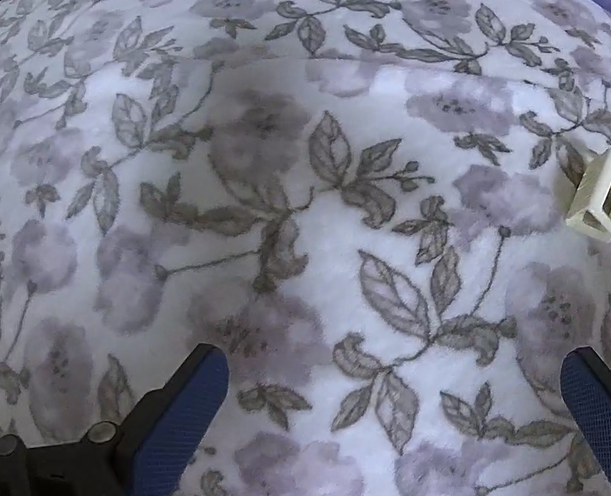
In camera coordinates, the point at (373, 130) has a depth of 24 cm.
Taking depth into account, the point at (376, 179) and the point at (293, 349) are 11 cm apart.
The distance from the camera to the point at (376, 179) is 23 cm.
